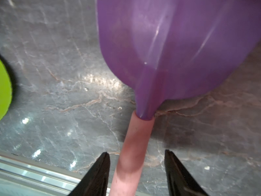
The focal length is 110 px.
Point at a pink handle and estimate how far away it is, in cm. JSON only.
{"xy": [137, 135], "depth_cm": 8.0}
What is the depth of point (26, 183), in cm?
19.5
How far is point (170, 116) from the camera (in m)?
0.09
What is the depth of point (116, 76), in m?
0.07
